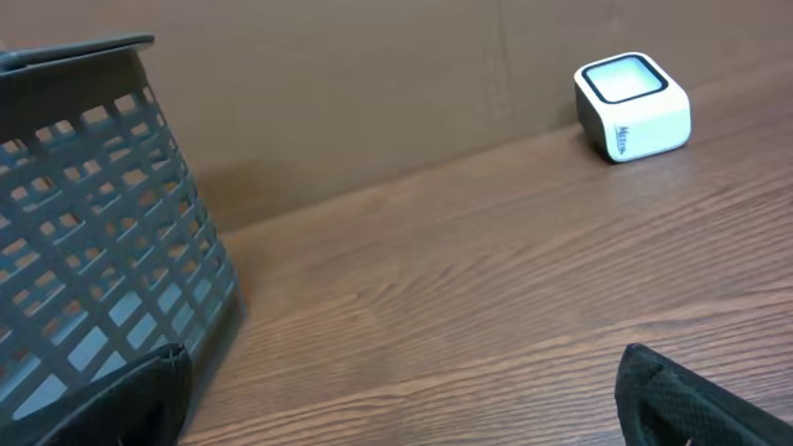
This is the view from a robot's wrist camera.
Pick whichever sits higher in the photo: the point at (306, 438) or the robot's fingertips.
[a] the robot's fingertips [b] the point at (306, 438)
[a]
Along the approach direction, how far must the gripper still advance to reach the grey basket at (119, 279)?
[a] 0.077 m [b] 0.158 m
[b]
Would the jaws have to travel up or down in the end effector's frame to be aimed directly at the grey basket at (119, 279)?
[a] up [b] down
[b]
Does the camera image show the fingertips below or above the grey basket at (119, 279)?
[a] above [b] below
[b]
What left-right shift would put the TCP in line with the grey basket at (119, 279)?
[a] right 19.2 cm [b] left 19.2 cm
[b]
